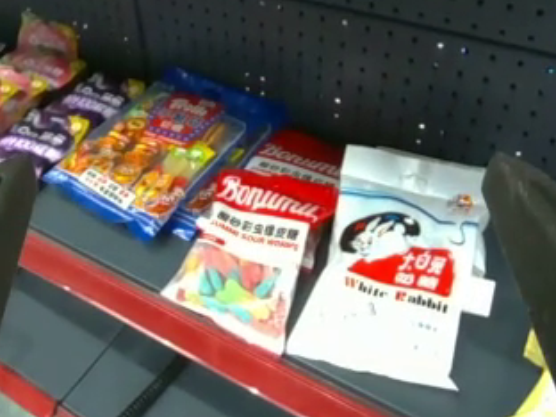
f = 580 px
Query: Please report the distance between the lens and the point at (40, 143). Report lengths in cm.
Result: Approximately 68.6 centimeters.
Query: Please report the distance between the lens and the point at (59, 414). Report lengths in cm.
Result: Approximately 89.5 centimeters.
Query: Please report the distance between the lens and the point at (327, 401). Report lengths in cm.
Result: Approximately 50.7 centimeters.
